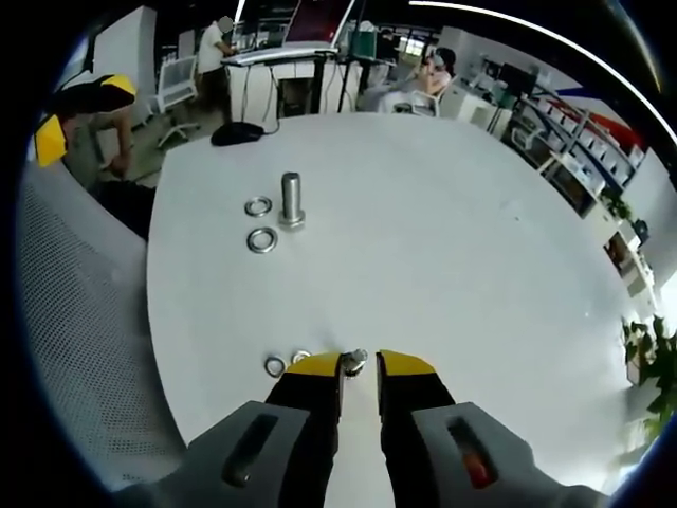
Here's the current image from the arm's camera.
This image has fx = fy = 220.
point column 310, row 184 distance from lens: 30.3 centimeters
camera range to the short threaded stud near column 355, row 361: 12.0 centimeters
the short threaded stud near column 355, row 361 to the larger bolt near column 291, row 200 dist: 16.4 centimeters
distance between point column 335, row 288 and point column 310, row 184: 16.5 centimeters
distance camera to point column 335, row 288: 21.3 centimeters
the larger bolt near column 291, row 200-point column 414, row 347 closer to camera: point column 414, row 347
